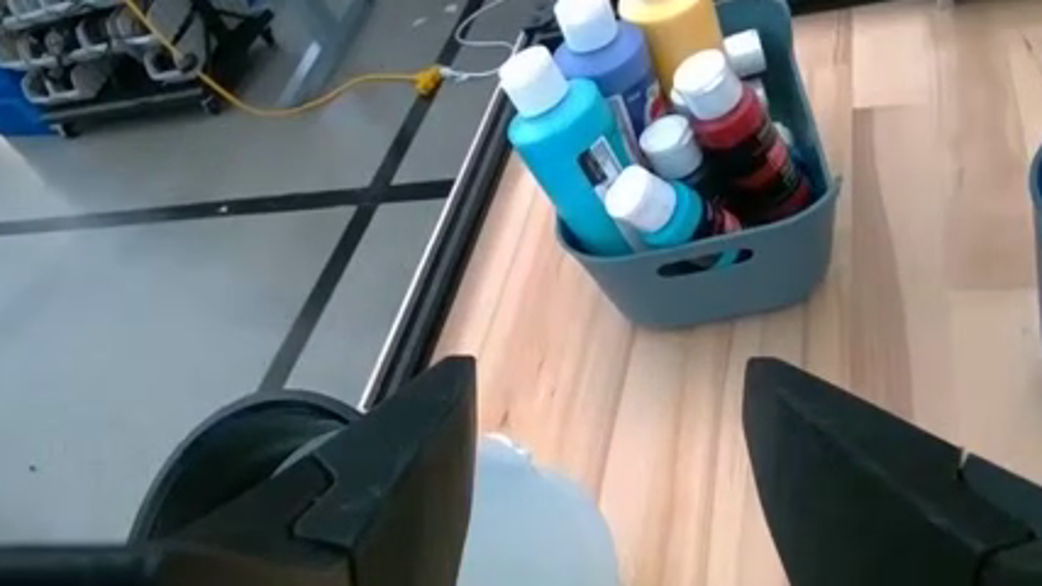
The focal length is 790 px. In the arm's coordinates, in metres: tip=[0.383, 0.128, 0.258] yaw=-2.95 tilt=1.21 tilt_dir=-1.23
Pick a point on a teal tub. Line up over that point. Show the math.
Teal tub: at (721, 267)
Going straight down, the gripper lands: below the image
Gap right in the image: about 0.007 m
Gap up in the image: about 0.222 m
Image right, in the arm's axes = (cos(yaw), sin(yaw)) = (cos(-2.95), sin(-2.95)) = (-0.982, -0.190)
Image up, in the arm's axes = (-sin(yaw), cos(yaw)) = (0.190, -0.982)
Move = gap right * image right + gap up * image up = 0.007 * (-0.982, -0.190) + 0.222 * (0.190, -0.982) = (0.035, -0.219) m
Target = tip + move = (0.383, 0.128) + (0.035, -0.219) = (0.418, -0.091) m
Distance to move = sqrt(0.035^2 + (-0.219)^2) = 0.222 m
Lined up already (within 0.02 m)? 0.222 >= 0.02, so no
